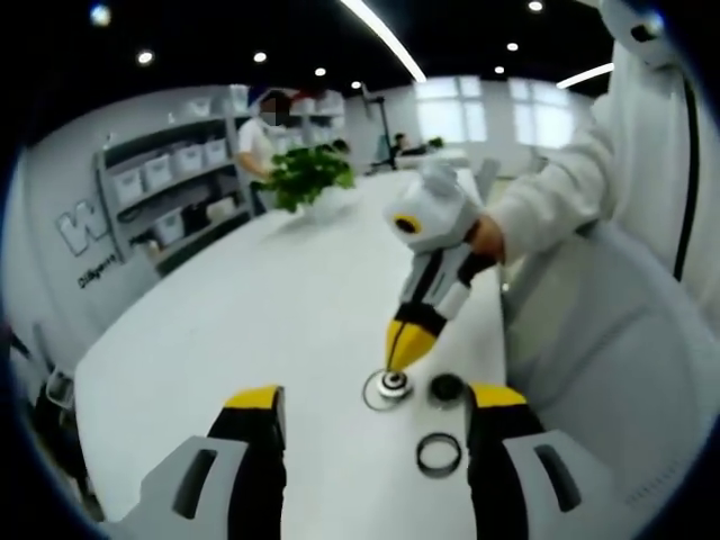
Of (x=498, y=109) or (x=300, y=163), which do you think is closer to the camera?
(x=300, y=163)

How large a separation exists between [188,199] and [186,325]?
244.6cm

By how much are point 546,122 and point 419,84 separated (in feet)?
8.987

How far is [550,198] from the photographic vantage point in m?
0.223

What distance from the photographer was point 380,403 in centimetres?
24.7

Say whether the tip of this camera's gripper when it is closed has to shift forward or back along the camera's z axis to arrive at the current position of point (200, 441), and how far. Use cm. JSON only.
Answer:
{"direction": "back", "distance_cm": 6.4}

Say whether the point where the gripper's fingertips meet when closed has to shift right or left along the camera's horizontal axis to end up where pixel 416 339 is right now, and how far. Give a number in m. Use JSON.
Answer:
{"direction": "right", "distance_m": 0.038}

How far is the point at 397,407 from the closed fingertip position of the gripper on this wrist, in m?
0.155

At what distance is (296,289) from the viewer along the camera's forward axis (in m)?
0.495

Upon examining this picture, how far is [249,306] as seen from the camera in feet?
1.539

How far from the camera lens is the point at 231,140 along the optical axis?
1805 millimetres

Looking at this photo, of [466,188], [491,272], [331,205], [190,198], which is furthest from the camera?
[190,198]

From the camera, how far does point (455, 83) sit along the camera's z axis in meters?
3.405

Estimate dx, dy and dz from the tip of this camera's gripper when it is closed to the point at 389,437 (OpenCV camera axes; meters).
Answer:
(0.019, 0.109, 0.094)

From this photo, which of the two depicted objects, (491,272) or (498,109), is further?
(498,109)

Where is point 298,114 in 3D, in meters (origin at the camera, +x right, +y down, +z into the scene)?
(-0.983, -2.286, 2.698)

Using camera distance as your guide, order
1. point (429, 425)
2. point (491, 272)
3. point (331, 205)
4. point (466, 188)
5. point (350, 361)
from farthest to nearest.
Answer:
1. point (466, 188)
2. point (331, 205)
3. point (491, 272)
4. point (350, 361)
5. point (429, 425)

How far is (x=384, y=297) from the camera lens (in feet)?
1.382

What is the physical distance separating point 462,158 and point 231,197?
2941 mm

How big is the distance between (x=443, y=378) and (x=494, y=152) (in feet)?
16.663

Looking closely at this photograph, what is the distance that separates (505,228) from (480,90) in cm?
520.0

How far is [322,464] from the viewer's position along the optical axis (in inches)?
7.41

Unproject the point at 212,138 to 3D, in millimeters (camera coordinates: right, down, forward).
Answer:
(-1803, -1587, 1977)

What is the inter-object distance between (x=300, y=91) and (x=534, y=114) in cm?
447.9

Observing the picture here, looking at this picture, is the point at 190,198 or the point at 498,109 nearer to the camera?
the point at 190,198

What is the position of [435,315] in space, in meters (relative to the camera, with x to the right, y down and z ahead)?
(0.059, 0.034, 0.201)

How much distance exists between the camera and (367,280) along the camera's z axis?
48.0cm
